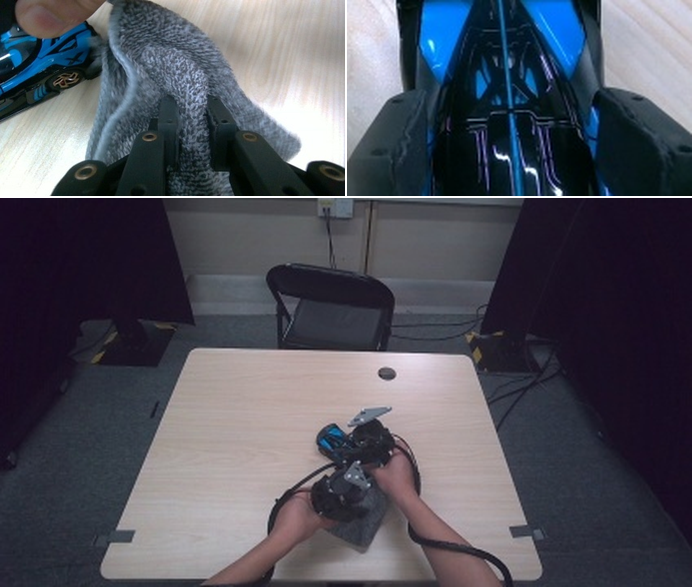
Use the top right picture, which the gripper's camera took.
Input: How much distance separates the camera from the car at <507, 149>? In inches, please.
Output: It's 3.4 inches away.
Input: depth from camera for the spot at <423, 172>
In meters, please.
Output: Maybe 0.084 meters.
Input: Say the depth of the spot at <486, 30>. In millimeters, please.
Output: The camera is 106 millimeters from the spot at <486, 30>.
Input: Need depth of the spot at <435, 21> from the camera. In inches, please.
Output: The depth is 4.3 inches.
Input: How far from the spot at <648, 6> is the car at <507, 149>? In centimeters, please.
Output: It's about 11.3 centimeters.
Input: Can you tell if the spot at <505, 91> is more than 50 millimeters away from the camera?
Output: yes
